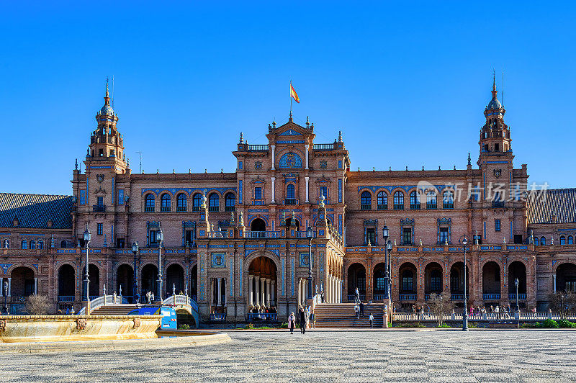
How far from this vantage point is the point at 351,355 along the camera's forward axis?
88.1 ft

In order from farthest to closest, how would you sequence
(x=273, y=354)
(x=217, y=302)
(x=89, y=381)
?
(x=217, y=302) > (x=273, y=354) > (x=89, y=381)

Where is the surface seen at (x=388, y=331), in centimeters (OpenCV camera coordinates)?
(622, 868, 5116)

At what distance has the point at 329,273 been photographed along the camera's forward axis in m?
69.9

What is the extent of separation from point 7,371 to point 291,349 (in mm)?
11538

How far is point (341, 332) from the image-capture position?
49.4 m

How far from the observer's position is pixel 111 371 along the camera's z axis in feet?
70.2

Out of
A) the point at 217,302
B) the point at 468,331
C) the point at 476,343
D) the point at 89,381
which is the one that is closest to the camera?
the point at 89,381

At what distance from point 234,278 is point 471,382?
4882cm

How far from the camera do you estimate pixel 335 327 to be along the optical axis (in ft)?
186

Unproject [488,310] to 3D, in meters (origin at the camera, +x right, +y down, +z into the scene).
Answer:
(19.09, 11.34, 78.56)

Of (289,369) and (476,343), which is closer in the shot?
(289,369)

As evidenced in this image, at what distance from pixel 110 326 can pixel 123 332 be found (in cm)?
99

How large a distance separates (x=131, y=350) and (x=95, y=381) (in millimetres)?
8680

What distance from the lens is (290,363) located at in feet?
77.6

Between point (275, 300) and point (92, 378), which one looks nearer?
point (92, 378)

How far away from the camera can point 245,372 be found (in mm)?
21359

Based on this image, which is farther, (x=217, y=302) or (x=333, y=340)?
(x=217, y=302)

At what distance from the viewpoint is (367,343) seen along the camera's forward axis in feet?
112

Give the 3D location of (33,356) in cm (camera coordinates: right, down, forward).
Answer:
(-792, 514, 2569)

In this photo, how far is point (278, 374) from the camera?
827 inches

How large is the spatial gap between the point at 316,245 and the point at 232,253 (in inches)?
270

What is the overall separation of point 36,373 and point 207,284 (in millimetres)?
46944
